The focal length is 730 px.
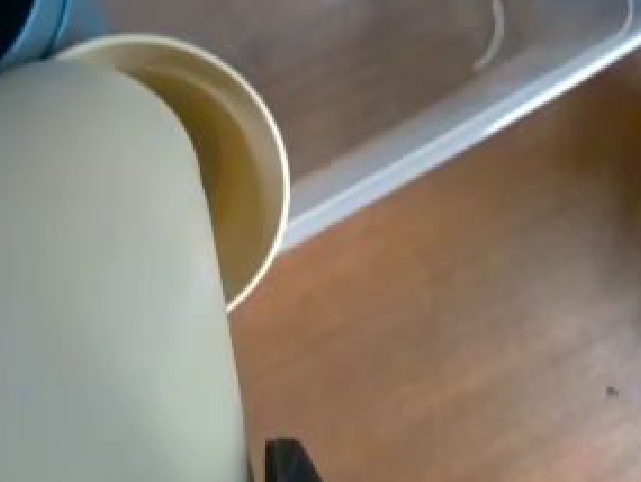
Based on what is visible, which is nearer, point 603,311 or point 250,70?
point 250,70

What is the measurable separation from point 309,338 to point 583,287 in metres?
0.156

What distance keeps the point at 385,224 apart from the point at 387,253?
0.63 inches

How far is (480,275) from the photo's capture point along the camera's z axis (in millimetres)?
412

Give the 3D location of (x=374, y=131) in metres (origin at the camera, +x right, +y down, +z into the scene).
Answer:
(0.028, -0.059, 0.396)

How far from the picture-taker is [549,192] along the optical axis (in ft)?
1.352

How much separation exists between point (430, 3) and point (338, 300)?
16.7 cm

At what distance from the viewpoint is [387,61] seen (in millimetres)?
393

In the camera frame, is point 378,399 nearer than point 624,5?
No

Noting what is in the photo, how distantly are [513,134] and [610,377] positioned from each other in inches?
5.81

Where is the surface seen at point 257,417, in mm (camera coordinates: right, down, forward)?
(-36, 97, 403)

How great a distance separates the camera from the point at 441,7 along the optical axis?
393 millimetres

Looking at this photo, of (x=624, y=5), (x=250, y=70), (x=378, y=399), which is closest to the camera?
(x=624, y=5)

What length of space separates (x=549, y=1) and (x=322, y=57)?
119 millimetres

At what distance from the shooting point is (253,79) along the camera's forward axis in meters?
0.385

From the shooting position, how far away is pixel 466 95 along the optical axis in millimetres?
400

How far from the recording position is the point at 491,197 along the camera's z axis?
40.8 centimetres

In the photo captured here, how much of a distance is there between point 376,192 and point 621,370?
21.4cm

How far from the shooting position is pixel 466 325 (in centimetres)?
41.3

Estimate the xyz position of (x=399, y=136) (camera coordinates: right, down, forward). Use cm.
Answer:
(4.1, -5.7, 39.8)

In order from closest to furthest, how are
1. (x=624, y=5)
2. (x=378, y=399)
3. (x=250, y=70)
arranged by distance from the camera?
(x=624, y=5) → (x=250, y=70) → (x=378, y=399)

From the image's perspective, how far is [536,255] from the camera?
41.4cm

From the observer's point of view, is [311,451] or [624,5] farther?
[311,451]
